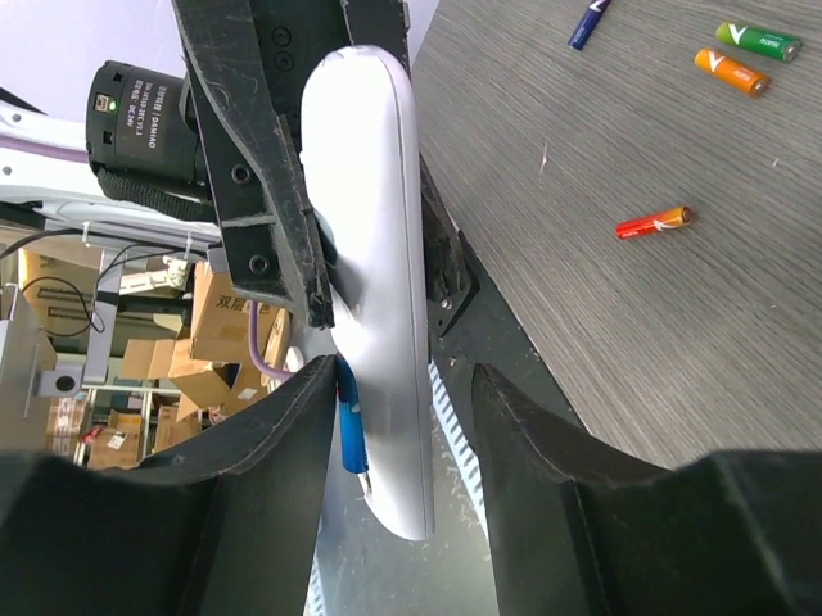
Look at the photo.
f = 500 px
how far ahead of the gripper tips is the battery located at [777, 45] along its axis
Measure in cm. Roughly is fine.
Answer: 16cm
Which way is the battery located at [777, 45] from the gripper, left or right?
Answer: right
